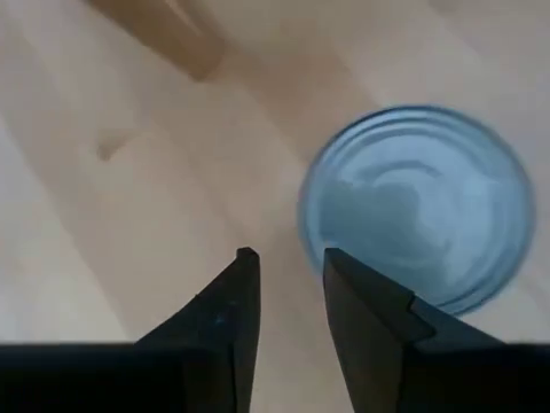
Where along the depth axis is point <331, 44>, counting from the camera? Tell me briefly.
The distance between the lens and point <331, 44> is 7.4in.

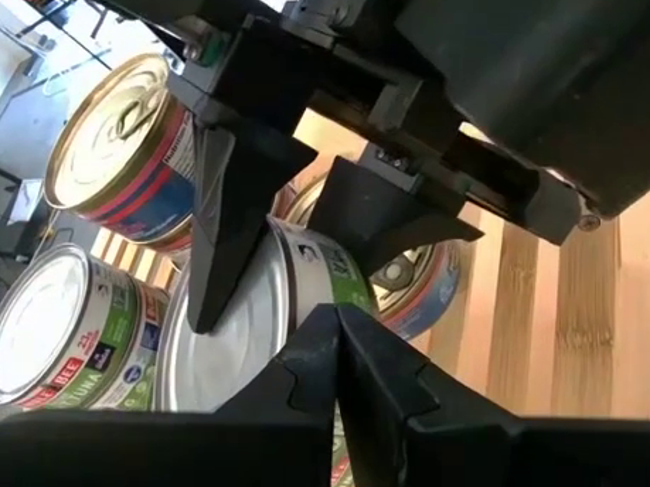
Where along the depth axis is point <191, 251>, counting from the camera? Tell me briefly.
The distance between the lens and point <191, 251> is 5.4in.

